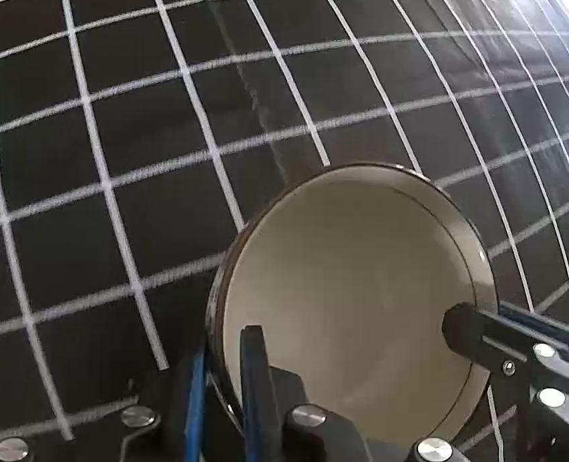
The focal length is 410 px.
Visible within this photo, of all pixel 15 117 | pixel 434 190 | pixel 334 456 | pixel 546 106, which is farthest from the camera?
pixel 546 106

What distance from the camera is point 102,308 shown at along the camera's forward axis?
0.157m

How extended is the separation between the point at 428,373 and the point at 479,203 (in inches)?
4.82

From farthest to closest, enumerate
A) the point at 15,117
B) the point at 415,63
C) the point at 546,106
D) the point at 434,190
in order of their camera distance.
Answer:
1. the point at 546,106
2. the point at 415,63
3. the point at 15,117
4. the point at 434,190

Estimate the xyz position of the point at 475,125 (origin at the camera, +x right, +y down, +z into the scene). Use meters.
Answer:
(0.123, -0.065, 0.233)

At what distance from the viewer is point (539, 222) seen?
0.764 feet

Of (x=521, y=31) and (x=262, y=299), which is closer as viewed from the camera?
(x=262, y=299)

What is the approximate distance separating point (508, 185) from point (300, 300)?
0.175 metres

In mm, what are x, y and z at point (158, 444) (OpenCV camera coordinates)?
(-24, 43, 70)

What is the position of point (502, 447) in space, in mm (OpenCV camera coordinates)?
(136, 126, 194)

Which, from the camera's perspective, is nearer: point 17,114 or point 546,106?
point 17,114

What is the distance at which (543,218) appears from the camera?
0.771 ft

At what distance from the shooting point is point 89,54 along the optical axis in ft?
0.585

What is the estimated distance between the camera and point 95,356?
15.2 centimetres

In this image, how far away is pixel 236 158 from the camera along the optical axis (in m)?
0.187

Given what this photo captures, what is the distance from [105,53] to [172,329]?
0.141m

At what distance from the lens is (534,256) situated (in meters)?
0.226

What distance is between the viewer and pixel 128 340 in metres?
0.158

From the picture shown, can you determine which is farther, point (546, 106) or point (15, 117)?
point (546, 106)

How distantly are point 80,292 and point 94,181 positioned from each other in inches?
1.96

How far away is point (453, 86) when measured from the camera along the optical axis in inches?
9.26

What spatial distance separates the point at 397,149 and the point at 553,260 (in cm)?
13.8

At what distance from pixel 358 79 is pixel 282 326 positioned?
0.488 feet
